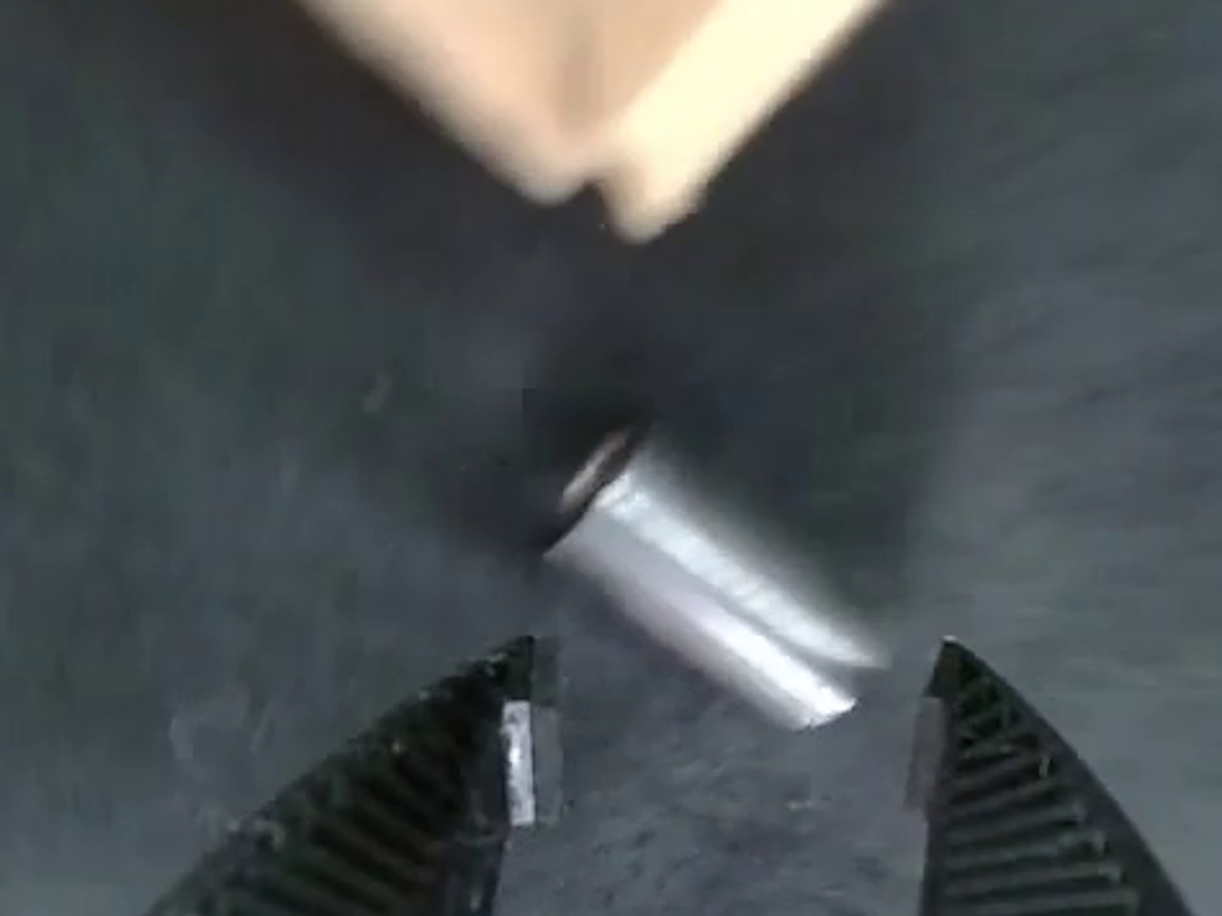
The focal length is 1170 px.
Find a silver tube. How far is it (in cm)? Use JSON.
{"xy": [698, 577], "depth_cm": 12.9}
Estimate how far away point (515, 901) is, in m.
0.161
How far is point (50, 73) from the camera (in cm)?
11.7
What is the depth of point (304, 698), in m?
0.148
